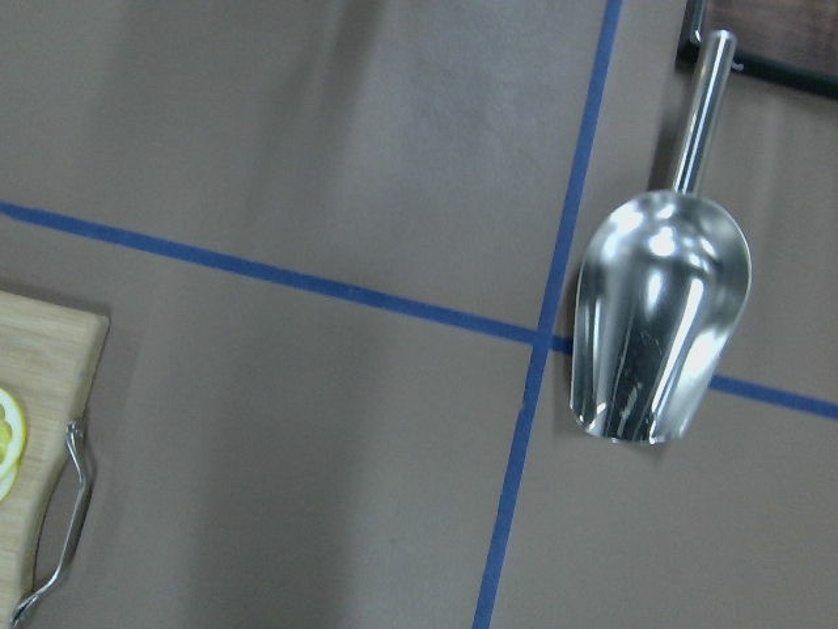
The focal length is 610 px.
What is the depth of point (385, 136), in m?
0.387
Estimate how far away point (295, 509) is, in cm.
36.2
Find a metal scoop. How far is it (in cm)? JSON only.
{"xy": [664, 278], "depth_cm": 35.2}
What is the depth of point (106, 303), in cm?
36.9
